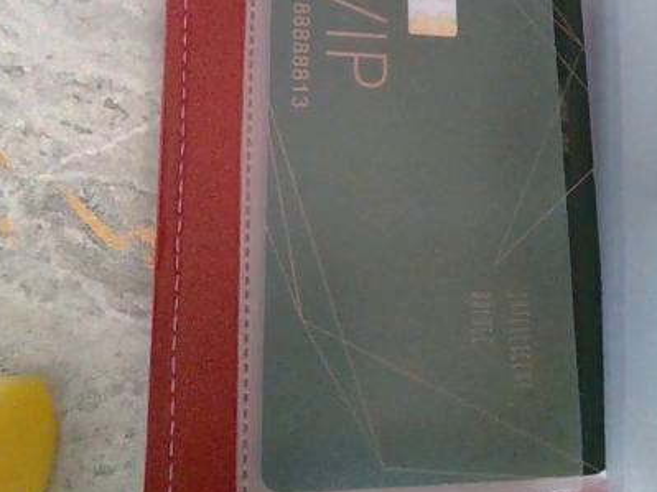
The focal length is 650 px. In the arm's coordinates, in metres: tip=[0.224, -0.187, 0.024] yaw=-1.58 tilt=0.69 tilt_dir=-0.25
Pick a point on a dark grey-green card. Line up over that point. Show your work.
Dark grey-green card: pixel (422, 239)
Going straight down, the gripper lands at: (369, 412)
Gap right in the picture ~ 0.009 m
Gap up in the picture ~ 0.026 m
Picture right, in the arm's axes = (cos(yaw), sin(yaw)) = (cos(-1.58), sin(-1.58)) = (-0.009, -1.000)
Picture up, in the arm's axes = (-sin(yaw), cos(yaw)) = (1.000, -0.009)
Move = gap right * picture right + gap up * picture up = 0.009 * (-0.009, -1.000) + 0.026 * (1.000, -0.009) = (0.026, -0.009) m
Target = tip + move = (0.224, -0.187) + (0.026, -0.009) = (0.250, -0.196) m
Length of the move = sqrt(0.026**2 + (-0.009)**2) = 0.028 m
Already lined up (within 0.02 m)? 0.028 >= 0.02, so no
